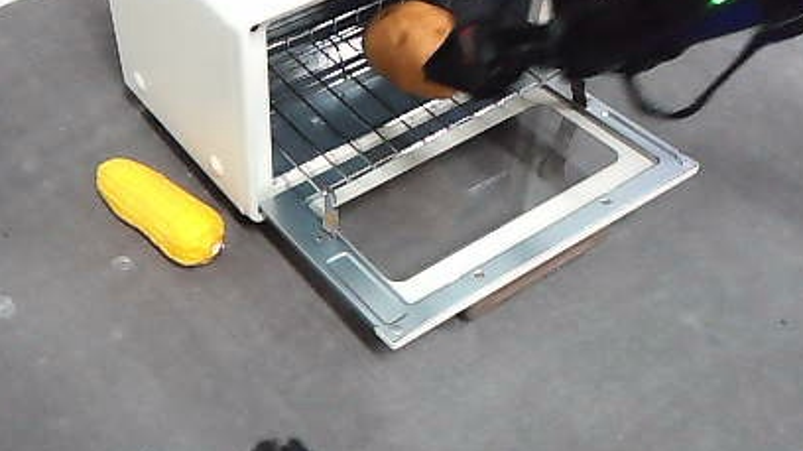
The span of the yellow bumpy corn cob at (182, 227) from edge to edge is 4.4 centimeters.
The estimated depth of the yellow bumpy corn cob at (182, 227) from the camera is 64.4 centimeters.
